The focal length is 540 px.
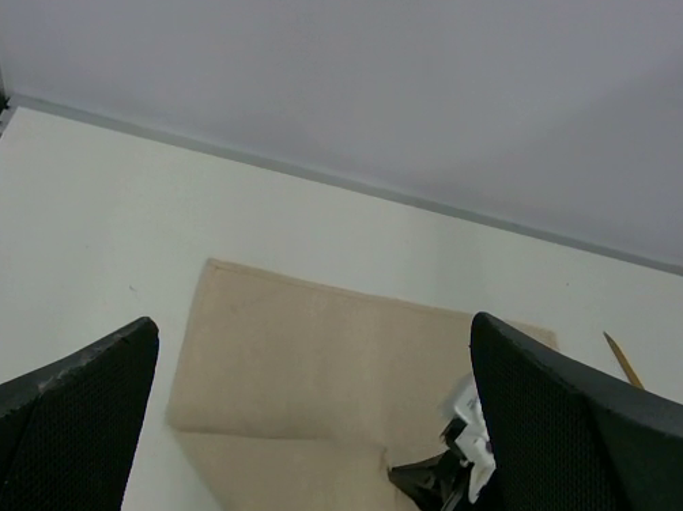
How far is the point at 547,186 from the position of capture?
0.81 meters

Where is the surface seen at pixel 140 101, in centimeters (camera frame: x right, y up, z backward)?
(-25.9, 19.9, -67.5)

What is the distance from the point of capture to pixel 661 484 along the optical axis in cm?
6.8

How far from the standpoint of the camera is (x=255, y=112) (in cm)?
69.3

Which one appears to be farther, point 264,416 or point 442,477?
point 264,416

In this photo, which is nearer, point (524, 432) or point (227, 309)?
point (524, 432)

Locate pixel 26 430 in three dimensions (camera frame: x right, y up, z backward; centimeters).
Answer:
(-4.8, -2.7, -7.9)

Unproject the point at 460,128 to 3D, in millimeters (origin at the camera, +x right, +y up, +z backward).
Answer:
(158, 170, -721)

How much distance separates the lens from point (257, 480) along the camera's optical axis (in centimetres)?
51.4

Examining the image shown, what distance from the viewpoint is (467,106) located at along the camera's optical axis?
69.1 centimetres

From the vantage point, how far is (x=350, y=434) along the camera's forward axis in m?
0.57

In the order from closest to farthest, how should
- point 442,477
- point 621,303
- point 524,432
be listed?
point 524,432
point 442,477
point 621,303

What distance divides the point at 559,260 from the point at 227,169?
1.747 feet

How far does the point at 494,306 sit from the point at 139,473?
49.9 centimetres

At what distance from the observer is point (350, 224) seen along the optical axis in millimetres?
742

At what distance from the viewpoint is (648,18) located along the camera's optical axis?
59.6 centimetres

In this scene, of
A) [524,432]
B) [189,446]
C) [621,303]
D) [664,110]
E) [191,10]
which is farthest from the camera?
[621,303]

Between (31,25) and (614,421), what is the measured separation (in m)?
0.70

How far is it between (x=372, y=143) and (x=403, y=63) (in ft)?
0.42

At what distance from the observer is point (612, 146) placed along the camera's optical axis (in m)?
0.75

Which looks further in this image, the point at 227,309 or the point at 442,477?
the point at 227,309

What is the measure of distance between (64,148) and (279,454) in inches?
17.71

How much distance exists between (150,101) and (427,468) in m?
0.54
